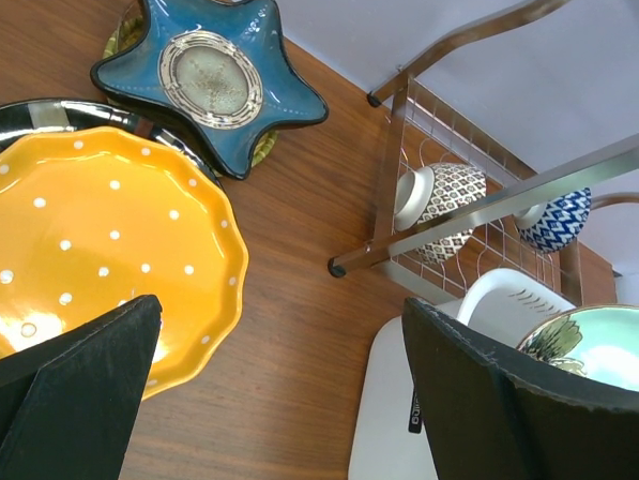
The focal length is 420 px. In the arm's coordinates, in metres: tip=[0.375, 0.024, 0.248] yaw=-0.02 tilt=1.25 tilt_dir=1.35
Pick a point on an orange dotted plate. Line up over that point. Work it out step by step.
Orange dotted plate: pixel (80, 222)
Where the gripper would land: (140, 352)
Offset right in the picture ≈ -0.063 m
Offset up in the picture ≈ 0.081 m
Picture right, in the arm's axes = (cos(yaw), sin(yaw)) = (cos(-0.02), sin(-0.02)) = (1.000, -0.020)
Picture up, in the arm's axes = (-sin(yaw), cos(yaw)) = (0.020, 1.000)
Move = offset right × picture right + offset up × picture up = -0.063 × (1.000, -0.020) + 0.081 × (0.020, 1.000) = (-0.061, 0.082) m
New position = tip + move = (0.375, 0.024) + (-0.061, 0.082) = (0.314, 0.106) m
Length of the move = √((-0.061)² + 0.082²) = 0.102 m
Already lined up (within 0.02 m)? 0.102 ≥ 0.02, so no
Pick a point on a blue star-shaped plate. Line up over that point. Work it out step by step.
Blue star-shaped plate: pixel (207, 66)
Where the gripper would land: (140, 352)
Offset right in the picture ≈ 0.019 m
Offset up in the picture ≈ 0.265 m
Picture right, in the arm's axes = (cos(yaw), sin(yaw)) = (cos(-0.02), sin(-0.02)) = (1.000, -0.020)
Picture up, in the arm's axes = (-sin(yaw), cos(yaw)) = (0.020, 1.000)
Move = offset right × picture right + offset up × picture up = 0.019 × (1.000, -0.020) + 0.265 × (0.020, 1.000) = (0.024, 0.265) m
New position = tip + move = (0.375, 0.024) + (0.024, 0.265) = (0.399, 0.289) m
Length of the move = √(0.024² + 0.265²) = 0.266 m
Already lined up (within 0.02 m)? 0.266 ≥ 0.02, so no
